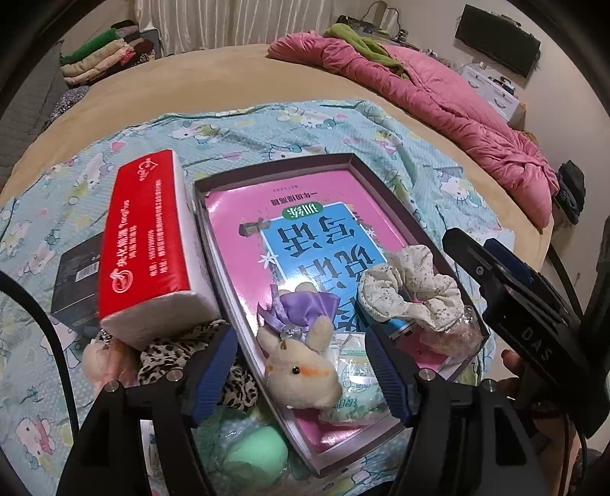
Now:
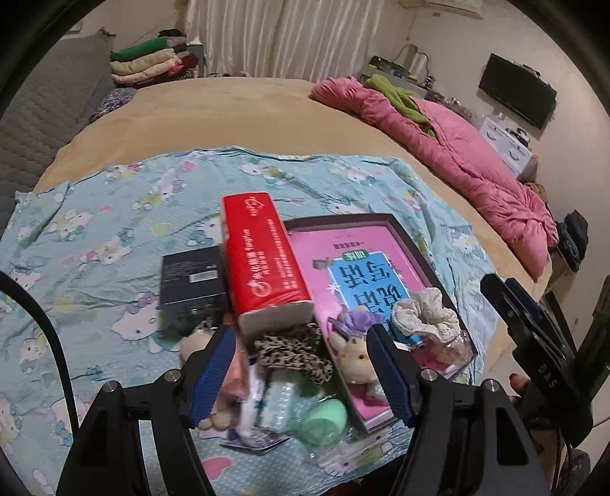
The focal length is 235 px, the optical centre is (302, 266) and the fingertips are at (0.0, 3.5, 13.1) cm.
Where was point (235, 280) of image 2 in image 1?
[102, 272]
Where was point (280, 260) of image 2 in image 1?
[154, 233]
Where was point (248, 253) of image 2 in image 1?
[119, 232]
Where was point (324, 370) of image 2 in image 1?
[243, 390]
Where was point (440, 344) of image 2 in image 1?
[434, 333]
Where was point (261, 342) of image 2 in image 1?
[146, 354]
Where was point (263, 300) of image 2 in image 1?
[124, 297]
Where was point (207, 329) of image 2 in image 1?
[101, 339]
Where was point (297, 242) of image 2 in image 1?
[214, 204]
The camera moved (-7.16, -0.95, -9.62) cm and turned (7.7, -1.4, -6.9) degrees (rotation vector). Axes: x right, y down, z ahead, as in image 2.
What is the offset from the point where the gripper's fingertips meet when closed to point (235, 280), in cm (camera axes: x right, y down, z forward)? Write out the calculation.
Match in image 1: (102, 272)
Lens distortion: too large to triangulate
Depth by eye ~ 21.6 cm
Right of the camera ~ -6.4 cm
Down from the camera ~ 1.3 cm
From the fingertips = (right, down, depth) - fingertips = (-6.4, 1.3, 21.6) - (0.0, 3.5, 13.1) = (-6.4, -2.2, 8.5) cm
Between the fingers? no
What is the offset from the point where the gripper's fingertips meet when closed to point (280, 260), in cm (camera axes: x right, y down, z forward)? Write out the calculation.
Match in image 1: (154, 233)
Lens distortion: too large to triangulate
Depth by eye ~ 23.5 cm
Right of the camera = (x - centre x) * depth / focal length = (280 - 302) * 23.5 / 235 = -2.2 cm
Down from the camera = (y - centre y) * depth / focal length = (260 - 266) * 23.5 / 235 = -0.6 cm
From the fingertips = (right, down, depth) - fingertips = (-2.2, -0.6, 23.5) - (0.0, 3.5, 13.1) = (-2.2, -4.1, 10.4) cm
Between the fingers? no
